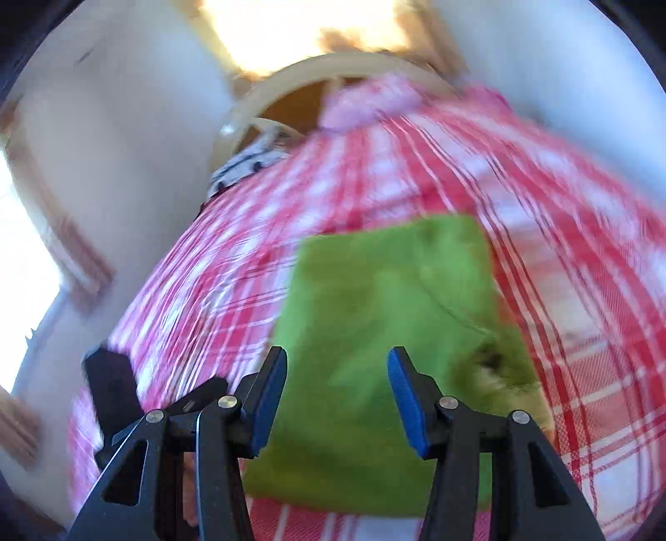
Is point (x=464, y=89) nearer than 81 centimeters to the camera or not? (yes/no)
no
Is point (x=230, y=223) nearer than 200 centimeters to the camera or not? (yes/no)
yes
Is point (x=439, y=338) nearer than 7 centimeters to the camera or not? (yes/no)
no
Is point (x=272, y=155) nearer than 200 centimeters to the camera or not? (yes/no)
yes
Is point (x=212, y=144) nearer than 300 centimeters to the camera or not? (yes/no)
yes
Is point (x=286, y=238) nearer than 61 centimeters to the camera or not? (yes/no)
yes
